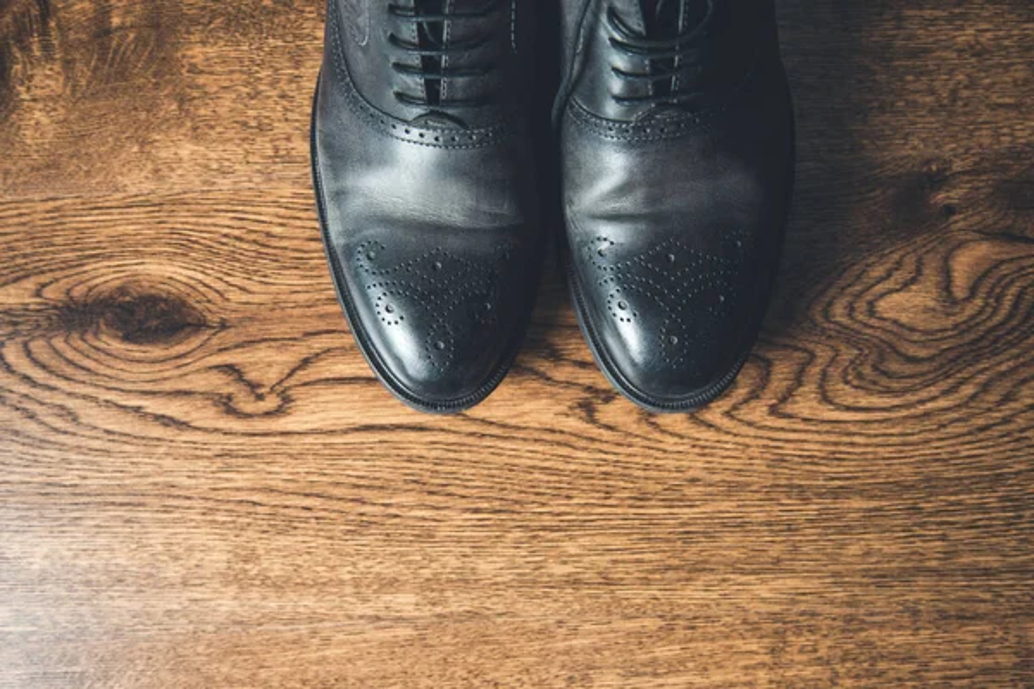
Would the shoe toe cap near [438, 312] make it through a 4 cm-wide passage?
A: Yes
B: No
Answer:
B
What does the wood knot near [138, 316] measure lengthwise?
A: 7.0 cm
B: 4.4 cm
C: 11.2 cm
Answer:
A
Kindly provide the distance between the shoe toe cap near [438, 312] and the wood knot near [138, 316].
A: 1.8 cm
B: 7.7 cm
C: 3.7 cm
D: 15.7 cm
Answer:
D
